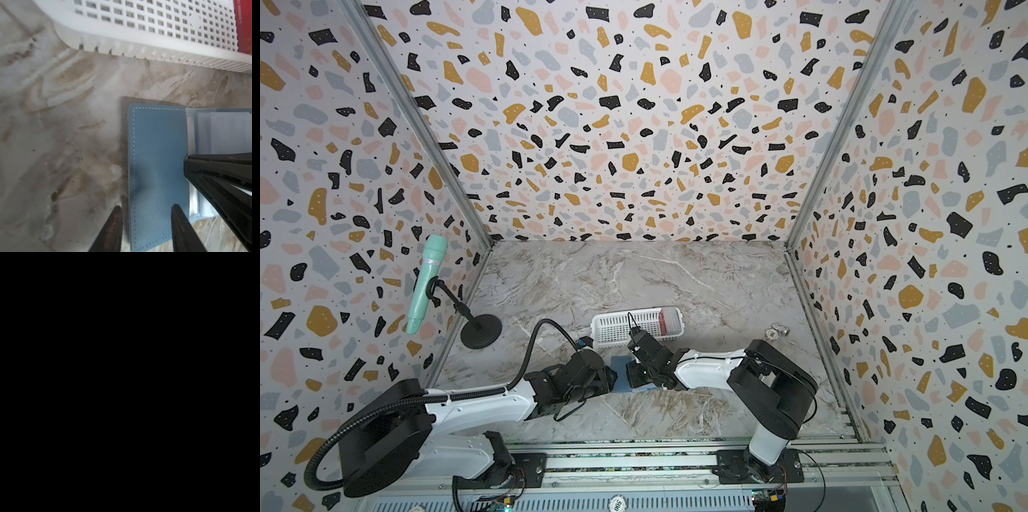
(1) Compute the distance along the gripper's forward axis from the finger tips to the blue-grey card holder at [155, 150]. (in inches)
Solution: 1.5 inches.
(2) In which direction and by how much should the end effector translate sideways to align with the blue-grey card holder at [155, 150]? (in inches)
Solution: 0.3 inches right.
(3) camera image wise should i go up or down to be aiming at the blue-grey card holder at [155, 150]
Solution: Up.
